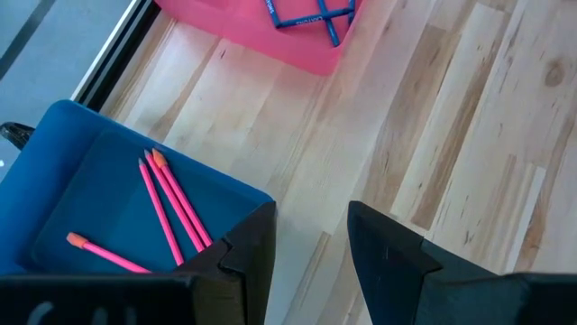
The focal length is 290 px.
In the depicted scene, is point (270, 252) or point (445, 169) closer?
point (270, 252)

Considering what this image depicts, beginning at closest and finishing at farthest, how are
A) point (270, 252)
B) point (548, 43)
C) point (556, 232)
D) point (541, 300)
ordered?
point (541, 300) < point (270, 252) < point (556, 232) < point (548, 43)

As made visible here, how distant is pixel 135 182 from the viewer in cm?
33.6

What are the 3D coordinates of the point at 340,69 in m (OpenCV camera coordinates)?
(0.059, -0.114, 0.348)

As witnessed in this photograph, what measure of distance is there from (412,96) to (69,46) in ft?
5.462

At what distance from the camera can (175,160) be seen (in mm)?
333

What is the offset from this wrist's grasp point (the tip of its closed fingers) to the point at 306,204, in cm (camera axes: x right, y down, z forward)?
(0.8, 2.3, 21.0)

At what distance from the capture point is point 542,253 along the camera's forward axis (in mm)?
292

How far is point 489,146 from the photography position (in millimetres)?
317

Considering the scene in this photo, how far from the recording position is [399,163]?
12.62 inches

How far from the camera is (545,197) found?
0.992ft

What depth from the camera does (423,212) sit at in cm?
30.9

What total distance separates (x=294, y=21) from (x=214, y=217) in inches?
10.00

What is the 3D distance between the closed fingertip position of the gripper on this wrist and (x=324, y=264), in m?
0.215

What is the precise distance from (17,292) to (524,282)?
64 millimetres

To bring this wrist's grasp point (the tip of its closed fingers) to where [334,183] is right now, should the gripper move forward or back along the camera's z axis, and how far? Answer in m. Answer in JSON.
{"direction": "forward", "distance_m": 0.212}

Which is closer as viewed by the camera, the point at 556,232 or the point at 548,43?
the point at 556,232

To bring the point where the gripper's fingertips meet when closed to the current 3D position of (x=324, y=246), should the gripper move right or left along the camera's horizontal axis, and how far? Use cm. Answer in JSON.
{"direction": "right", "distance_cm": 2.6}

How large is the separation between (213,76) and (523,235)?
0.385 meters

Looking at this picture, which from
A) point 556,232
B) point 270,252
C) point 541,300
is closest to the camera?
point 541,300

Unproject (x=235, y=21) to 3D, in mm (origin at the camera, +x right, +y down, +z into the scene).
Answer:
(-59, -156, 315)

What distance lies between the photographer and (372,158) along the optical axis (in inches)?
12.76

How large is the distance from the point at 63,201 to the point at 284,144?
266mm

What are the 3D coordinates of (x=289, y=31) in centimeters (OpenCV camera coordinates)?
(-0.1, -16.6, 36.1)

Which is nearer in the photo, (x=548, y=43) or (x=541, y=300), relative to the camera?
(x=541, y=300)

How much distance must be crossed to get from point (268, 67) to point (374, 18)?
14.5cm

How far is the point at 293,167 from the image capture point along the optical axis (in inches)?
12.95
